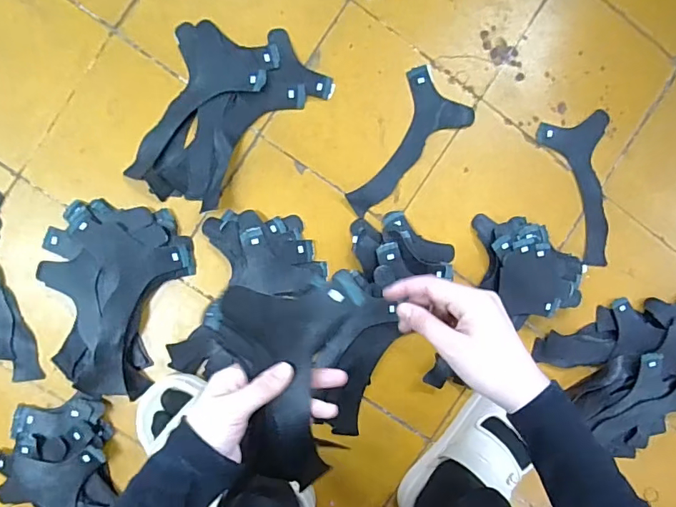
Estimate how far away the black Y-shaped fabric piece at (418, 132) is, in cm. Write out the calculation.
Endpoints: (351, 208), (469, 106)
Real size ≈ 19.8 cm
Apparent size = √((469 − 351)² + (208 − 106)²) = 156 px
Focal length ≈ 470 px
Depth = focal length × real size / apparent size = 470 × 19.8 / 156 = 59.7 cm
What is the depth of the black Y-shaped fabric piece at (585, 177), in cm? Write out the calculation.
Endpoints: (596, 109), (594, 267)
Real size ≈ 21.1 cm
Apparent size = √((596 − 594)² + (267 − 109)²) = 158 px
Depth = focal length × real size / apparent size = 470 × 21.1 / 158 = 62.8 cm
